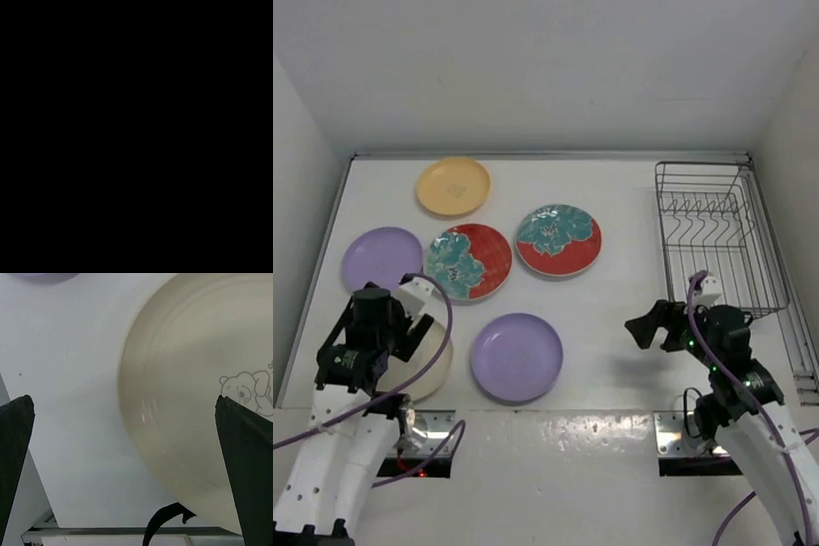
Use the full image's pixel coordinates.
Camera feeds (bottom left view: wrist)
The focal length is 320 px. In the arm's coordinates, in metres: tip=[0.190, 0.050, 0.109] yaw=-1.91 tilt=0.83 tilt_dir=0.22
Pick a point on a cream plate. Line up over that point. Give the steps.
Cream plate: at (264, 389)
Where the gripper would land: (200, 363)
Gap right in the image ≈ 0.047 m
Gap up in the image ≈ -0.014 m
Image right, in the arm's axes = (cos(yaw), sin(yaw)) = (cos(-1.91), sin(-1.91)) = (-0.333, -0.943)
Image up, in the arm's axes = (-sin(yaw), cos(yaw)) = (0.943, -0.333)
Move = gap right × image right + gap up × image up = 0.047 × (-0.333, -0.943) + (-0.014) × (0.943, -0.333) = (-0.029, -0.040) m
Goal = tip + move = (0.190, 0.050) + (-0.029, -0.040) = (0.161, 0.010) m
Distance to move = √((-0.029)² + (-0.040)²) = 0.049 m
Lined up before the move (within 0.02 m)? 0.049 ≥ 0.02, so no
